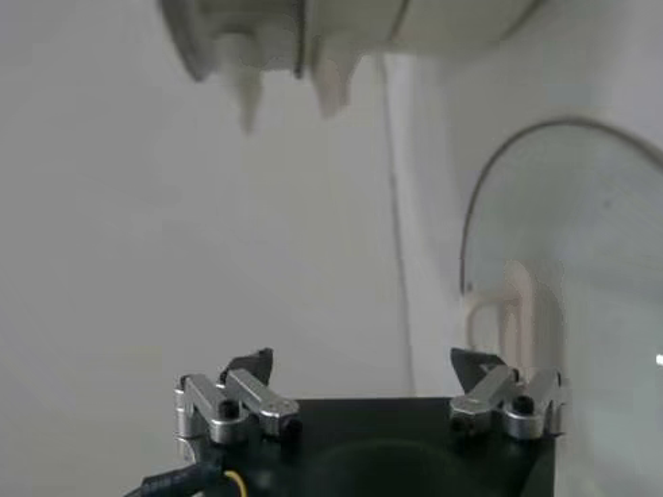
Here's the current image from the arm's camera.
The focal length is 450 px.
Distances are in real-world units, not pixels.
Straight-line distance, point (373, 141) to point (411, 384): 366 mm.
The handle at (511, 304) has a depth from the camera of 283 mm.
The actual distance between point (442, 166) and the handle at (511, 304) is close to 210 mm.
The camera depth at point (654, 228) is 206 mm.
